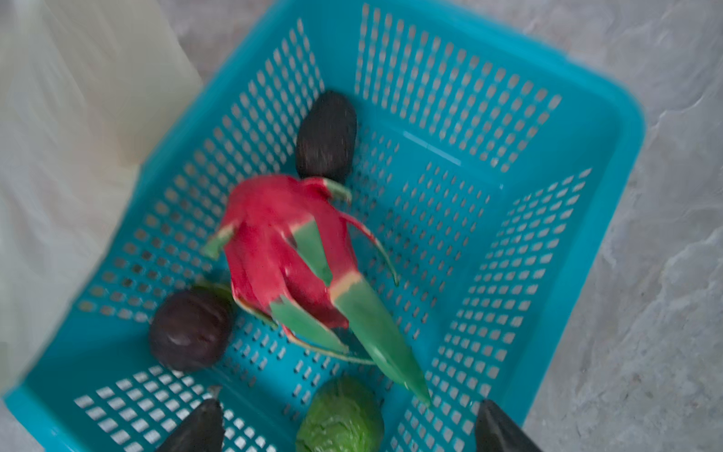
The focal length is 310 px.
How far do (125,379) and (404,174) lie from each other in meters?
0.264

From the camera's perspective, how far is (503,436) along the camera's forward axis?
76 mm

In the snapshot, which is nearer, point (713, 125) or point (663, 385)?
point (663, 385)

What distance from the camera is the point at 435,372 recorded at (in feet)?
0.761

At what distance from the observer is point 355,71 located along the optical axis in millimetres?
282

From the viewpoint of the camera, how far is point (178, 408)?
0.210 metres

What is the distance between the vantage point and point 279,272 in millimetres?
187

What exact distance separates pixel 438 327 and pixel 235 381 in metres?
0.173

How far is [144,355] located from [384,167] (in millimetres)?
246

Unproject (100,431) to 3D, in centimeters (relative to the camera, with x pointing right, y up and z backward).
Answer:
(-14.9, -10.9, -17.0)

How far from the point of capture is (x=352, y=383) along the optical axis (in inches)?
8.96

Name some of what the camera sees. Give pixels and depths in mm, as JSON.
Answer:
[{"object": "dragon fruit", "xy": [288, 249], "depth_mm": 187}, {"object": "wrinkled green fruit", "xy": [339, 430], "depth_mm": 201}, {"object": "dark oval fruit", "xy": [327, 134], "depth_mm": 254}, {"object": "dark round fruit", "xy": [190, 329], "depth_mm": 217}]

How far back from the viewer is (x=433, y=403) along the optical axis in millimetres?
214

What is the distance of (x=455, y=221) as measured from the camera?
28.2 cm

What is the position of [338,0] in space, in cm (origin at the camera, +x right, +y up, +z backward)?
(-1.8, 16.1, -24.0)

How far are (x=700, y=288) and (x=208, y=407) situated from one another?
0.373 m

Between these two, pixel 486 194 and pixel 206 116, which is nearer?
pixel 206 116

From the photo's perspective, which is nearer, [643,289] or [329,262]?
[329,262]
